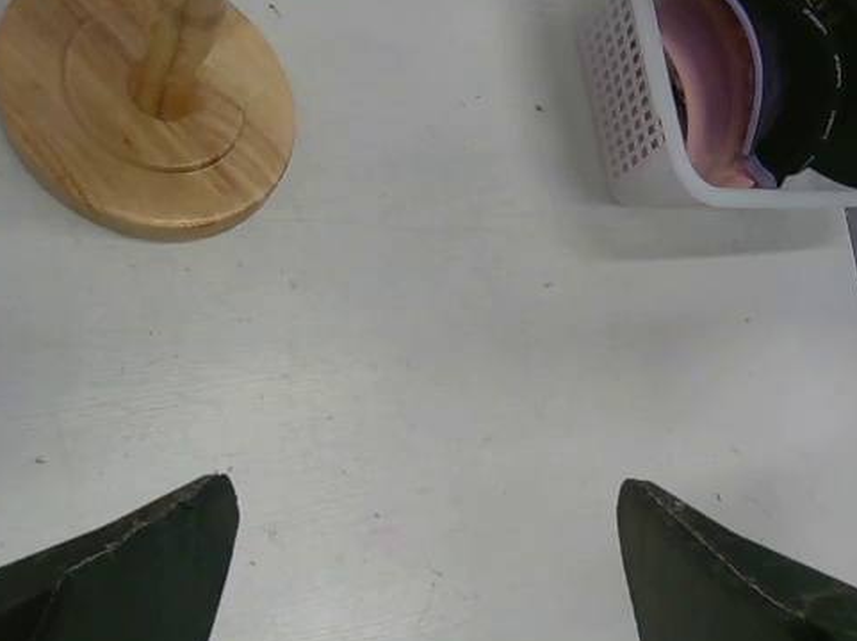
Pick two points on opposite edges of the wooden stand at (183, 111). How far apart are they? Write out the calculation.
Real span ≈ 15.2 cm
Endpoints: (0, 111), (293, 111)
Apparent span = 293 - 0 = 293 px
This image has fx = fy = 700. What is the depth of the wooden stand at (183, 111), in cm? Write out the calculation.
Distance from the camera = focal length * real span / apparent span = 700 * 15.2 / 293 = 36.3 cm
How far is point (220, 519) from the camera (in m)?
0.141
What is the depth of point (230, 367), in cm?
40.6
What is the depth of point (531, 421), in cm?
50.6
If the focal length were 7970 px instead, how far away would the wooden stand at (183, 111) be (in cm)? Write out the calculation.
Distance from the camera = focal length * real span / apparent span = 7970 * 15.2 / 293 = 413.5 cm
